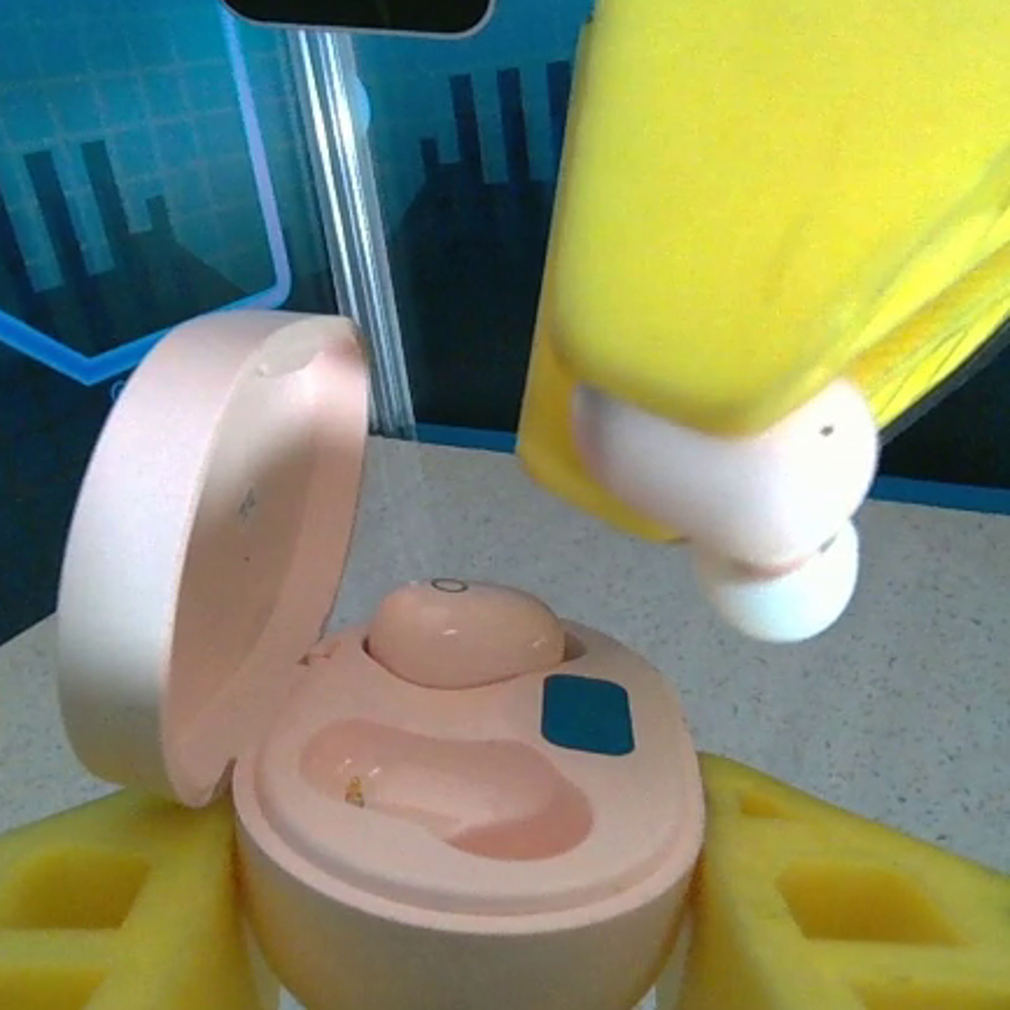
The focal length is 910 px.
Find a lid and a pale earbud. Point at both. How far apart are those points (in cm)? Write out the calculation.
Lid: at (208, 542), depth ≈ 7.4 cm
Pale earbud: at (442, 633), depth ≈ 9.1 cm
Gap in the image plane ≈ 2.1 cm
Depth gap = 9.1 - 7.4 = 1.7 cm
Distance = √(gap in the image plane² + depth gap²) = √(2.1² + 1.7²) = 2.7 cm
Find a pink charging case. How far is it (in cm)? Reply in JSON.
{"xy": [463, 775], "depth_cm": 7.5}
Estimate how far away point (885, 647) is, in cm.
47.5
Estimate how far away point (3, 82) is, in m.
0.566
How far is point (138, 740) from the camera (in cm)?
6.0
